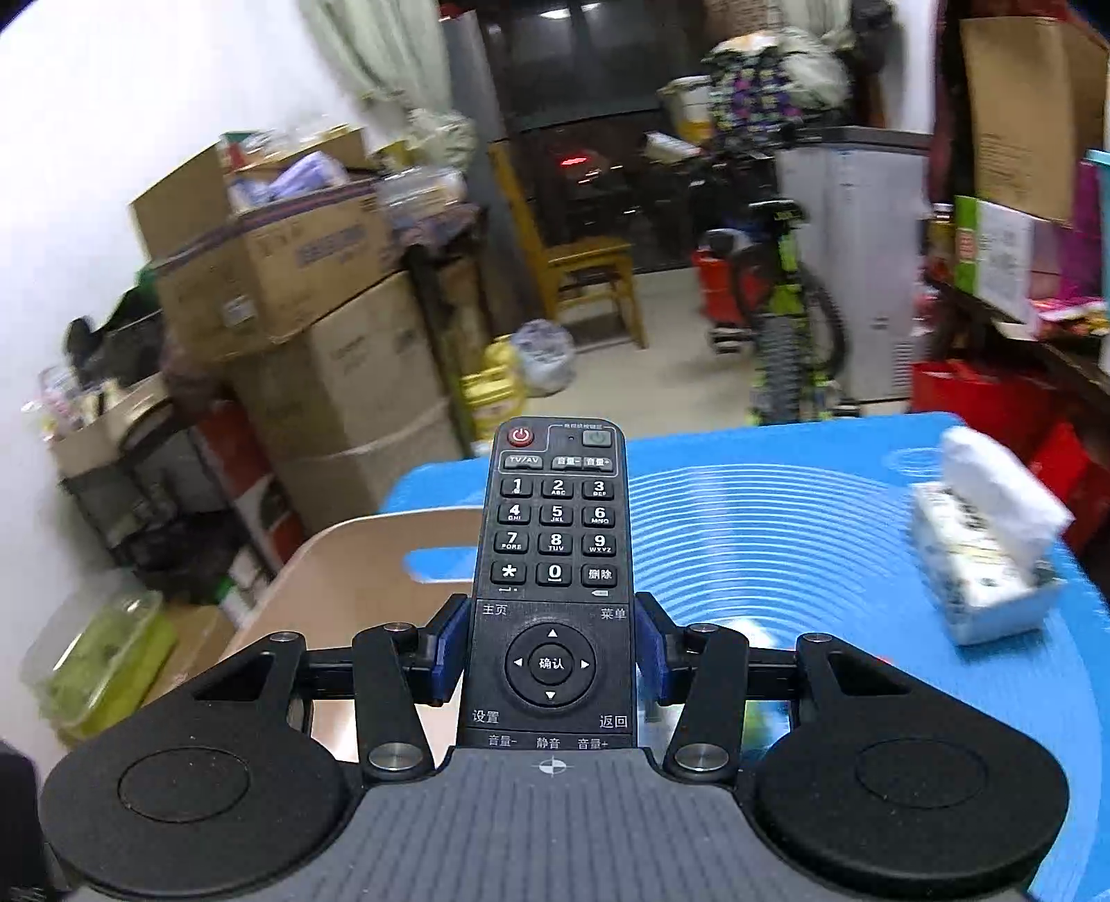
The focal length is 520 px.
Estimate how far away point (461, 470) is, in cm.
59.9
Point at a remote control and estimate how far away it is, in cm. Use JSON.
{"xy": [549, 678], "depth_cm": 10.9}
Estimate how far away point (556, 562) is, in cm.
12.6
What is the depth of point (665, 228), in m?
2.79
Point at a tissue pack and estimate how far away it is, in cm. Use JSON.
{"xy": [984, 599], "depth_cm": 23.8}
